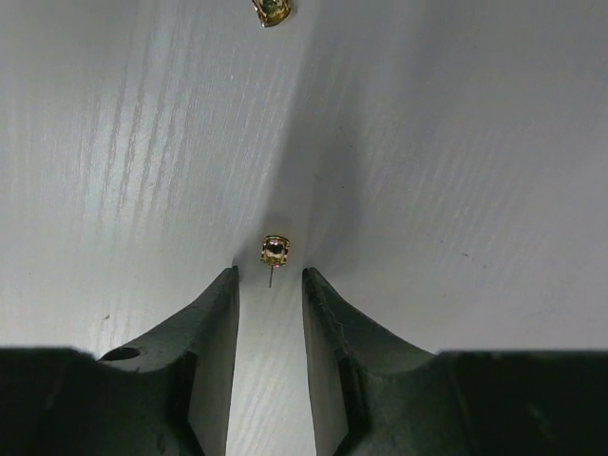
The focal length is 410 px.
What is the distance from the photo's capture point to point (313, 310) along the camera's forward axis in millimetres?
111

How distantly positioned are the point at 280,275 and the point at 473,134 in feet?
0.262

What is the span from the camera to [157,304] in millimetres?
155

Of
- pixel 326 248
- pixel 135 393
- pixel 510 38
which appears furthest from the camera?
pixel 326 248

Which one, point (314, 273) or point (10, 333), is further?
point (10, 333)

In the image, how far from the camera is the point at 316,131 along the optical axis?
5.14 inches

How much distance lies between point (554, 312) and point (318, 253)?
93 mm

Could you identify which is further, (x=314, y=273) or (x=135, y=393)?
(x=314, y=273)

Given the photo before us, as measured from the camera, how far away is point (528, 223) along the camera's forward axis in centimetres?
14.6

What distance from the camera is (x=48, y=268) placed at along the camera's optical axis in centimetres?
14.7

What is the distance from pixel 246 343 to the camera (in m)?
0.163

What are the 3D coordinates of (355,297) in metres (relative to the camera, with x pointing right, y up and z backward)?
(0.019, -0.026, -0.156)

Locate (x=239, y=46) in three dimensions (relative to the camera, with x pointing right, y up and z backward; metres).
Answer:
(-0.019, 0.054, -0.120)

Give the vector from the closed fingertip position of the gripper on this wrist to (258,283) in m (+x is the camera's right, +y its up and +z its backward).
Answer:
(-0.004, -0.003, -0.004)

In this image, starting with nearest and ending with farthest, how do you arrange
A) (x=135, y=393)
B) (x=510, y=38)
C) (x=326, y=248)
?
(x=135, y=393) → (x=510, y=38) → (x=326, y=248)

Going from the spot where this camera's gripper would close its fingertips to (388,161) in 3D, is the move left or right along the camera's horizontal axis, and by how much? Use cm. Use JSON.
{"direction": "right", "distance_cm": 4.0}

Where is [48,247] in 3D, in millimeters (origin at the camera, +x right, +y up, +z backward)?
(-94, -7, -144)

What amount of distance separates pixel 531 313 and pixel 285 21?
13.7 cm

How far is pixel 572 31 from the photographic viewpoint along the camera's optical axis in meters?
0.122

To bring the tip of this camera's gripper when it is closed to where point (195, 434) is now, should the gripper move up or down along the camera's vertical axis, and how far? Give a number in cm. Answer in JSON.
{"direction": "down", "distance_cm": 1.6}

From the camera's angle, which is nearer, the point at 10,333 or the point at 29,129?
the point at 29,129

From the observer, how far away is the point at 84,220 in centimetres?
14.0

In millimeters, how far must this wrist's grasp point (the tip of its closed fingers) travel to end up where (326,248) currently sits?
23

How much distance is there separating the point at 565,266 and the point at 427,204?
5.7 cm

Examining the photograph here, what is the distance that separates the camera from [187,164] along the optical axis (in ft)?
0.437

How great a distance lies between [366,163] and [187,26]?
68 millimetres
